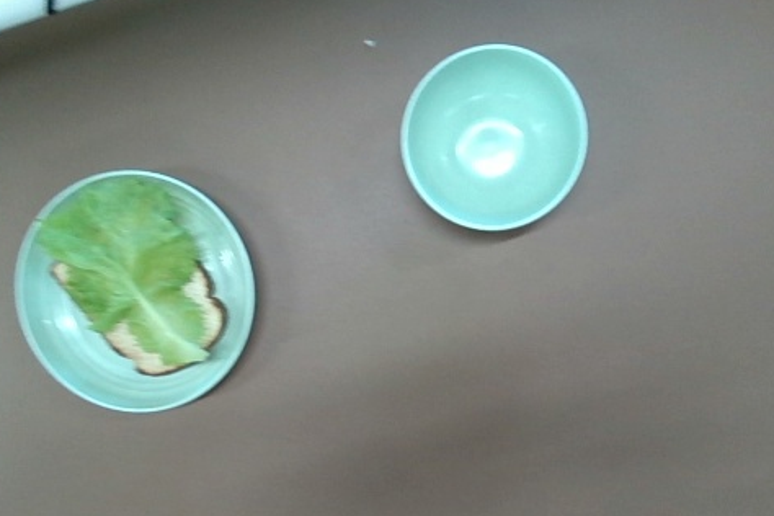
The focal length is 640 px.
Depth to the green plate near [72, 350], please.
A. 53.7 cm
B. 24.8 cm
A.
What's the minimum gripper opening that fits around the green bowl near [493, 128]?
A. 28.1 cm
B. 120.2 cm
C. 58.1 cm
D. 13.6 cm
D.
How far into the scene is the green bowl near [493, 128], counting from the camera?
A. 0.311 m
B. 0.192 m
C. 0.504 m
C.
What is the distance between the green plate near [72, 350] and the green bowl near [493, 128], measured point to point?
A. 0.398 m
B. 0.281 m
A.
